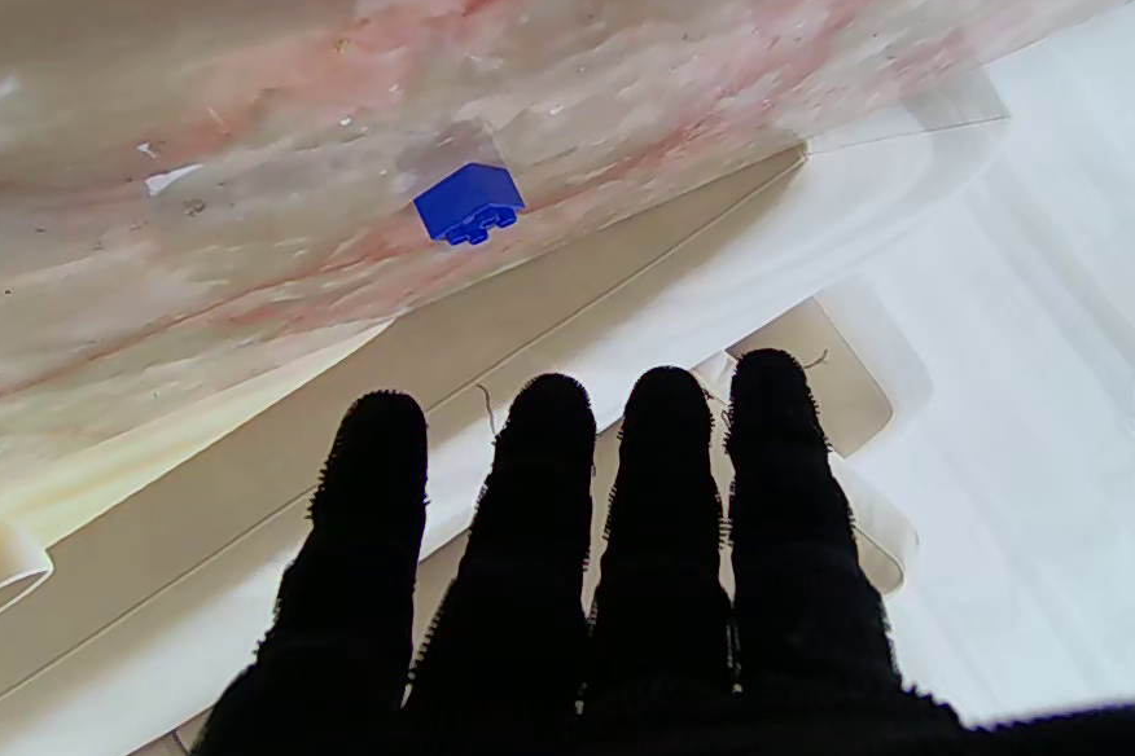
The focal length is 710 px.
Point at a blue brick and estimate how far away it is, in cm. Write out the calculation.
Location: (474, 203)
Endpoints: (427, 231), (514, 179)
Size in pixels = √((514 − 427)² + (231 − 179)²) = 101 px
Actual size ≈ 4.2 cm
Depth = focal length × actual size / size in pixels = 710 × 4.2 / 101 = 29.5 cm
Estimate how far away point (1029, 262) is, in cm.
65.0
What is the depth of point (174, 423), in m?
0.419
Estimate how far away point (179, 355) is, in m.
0.333
